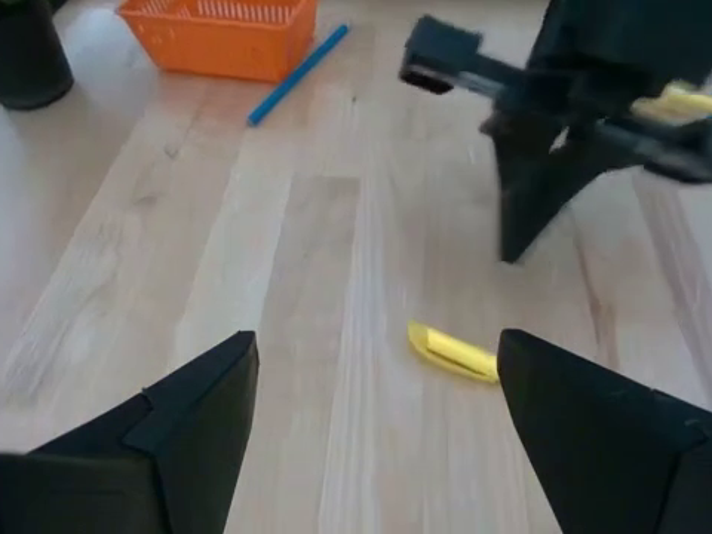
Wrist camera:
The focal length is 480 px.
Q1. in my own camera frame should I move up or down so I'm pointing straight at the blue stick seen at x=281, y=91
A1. up

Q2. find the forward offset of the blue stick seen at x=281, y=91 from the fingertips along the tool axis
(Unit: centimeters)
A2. 33.5 centimetres

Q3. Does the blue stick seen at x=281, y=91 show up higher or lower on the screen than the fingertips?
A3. higher

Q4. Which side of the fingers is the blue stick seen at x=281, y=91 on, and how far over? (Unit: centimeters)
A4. left: 6.0 centimetres

